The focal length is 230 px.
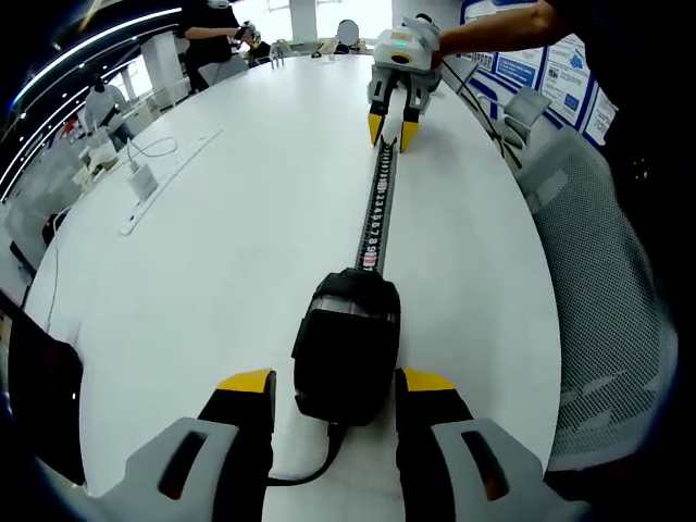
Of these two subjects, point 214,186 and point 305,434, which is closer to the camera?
point 305,434

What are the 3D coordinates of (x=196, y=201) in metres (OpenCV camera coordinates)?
(-0.205, -0.089, 0.267)

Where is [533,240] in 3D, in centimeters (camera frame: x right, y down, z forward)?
(25.5, -3.3, 22.9)

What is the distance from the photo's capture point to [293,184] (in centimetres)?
27.4

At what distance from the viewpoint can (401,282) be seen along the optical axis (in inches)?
7.91

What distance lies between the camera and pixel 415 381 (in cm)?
9.2

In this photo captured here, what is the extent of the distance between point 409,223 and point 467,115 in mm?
492

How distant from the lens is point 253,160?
31.2cm

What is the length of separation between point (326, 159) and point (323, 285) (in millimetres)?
259

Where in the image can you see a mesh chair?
(609,283)

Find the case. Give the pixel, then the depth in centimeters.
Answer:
(346, 346), 8.9 centimeters

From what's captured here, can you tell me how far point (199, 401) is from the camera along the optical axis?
14.0 centimetres

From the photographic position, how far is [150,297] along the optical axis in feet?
0.621

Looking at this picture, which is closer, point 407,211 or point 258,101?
point 407,211

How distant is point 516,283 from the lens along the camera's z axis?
19.7 cm

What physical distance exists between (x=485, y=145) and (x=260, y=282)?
0.479 meters

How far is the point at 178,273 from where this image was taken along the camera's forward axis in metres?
0.206

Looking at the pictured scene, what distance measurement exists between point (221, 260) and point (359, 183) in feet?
0.605

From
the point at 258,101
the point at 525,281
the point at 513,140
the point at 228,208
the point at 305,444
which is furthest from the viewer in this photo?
the point at 513,140
